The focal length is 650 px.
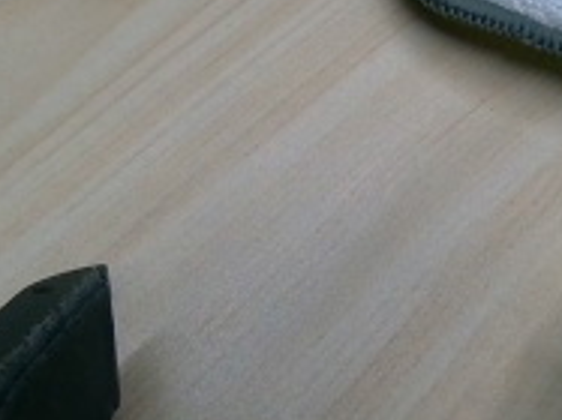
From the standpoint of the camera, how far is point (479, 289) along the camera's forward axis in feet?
0.367

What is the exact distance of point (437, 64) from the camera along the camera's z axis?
140mm

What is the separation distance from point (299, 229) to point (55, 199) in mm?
46

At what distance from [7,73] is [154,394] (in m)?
0.079

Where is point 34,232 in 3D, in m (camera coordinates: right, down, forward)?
(-0.045, 0.004, 0.122)

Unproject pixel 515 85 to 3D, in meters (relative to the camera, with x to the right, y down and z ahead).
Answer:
(0.049, -0.026, 0.136)

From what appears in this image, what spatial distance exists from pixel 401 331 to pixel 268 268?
2.6 cm

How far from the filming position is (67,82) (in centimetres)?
14.1

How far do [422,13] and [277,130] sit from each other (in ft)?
0.150

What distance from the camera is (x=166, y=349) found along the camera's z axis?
0.108 meters

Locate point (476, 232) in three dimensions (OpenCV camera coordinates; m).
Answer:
(0.036, 0.004, 0.118)

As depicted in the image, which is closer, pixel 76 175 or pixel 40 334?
pixel 40 334

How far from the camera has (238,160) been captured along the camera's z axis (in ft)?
0.421

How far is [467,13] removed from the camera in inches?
5.39

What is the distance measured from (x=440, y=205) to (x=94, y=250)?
64 mm

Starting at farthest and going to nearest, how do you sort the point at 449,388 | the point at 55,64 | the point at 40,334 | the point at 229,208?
the point at 55,64
the point at 229,208
the point at 449,388
the point at 40,334

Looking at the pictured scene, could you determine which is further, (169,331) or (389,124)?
(389,124)

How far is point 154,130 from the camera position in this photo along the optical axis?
13.3 cm

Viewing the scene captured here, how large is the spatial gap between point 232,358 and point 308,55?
69 millimetres

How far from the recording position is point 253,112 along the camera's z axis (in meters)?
0.135

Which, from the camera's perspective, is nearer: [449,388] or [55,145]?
[449,388]

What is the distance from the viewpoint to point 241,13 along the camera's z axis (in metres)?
0.150

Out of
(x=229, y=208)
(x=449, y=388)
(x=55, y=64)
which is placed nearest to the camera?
(x=449, y=388)
